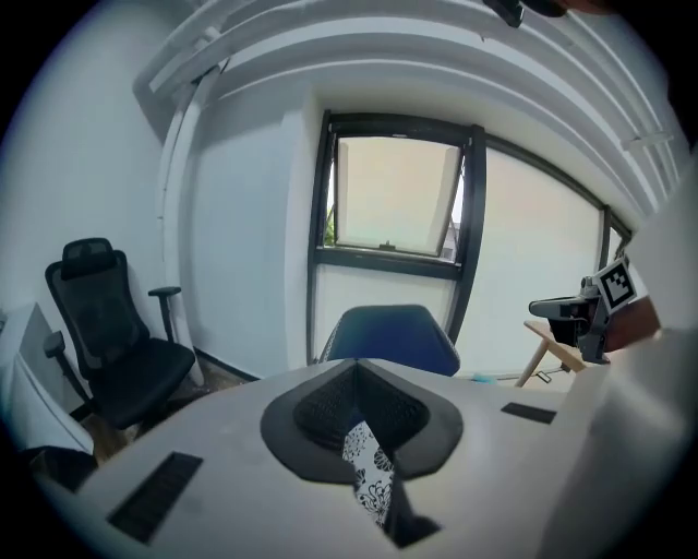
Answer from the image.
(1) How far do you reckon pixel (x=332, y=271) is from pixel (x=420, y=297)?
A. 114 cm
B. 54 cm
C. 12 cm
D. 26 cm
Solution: B.
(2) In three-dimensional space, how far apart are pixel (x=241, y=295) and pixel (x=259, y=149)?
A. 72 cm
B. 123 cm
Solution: A.
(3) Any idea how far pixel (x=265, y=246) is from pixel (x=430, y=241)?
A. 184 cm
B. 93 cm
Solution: B.
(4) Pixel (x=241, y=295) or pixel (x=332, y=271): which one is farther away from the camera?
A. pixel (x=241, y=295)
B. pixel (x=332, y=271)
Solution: B.
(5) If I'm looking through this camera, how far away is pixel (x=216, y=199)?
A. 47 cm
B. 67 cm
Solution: B.
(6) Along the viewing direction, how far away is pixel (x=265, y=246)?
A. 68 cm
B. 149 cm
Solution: A.
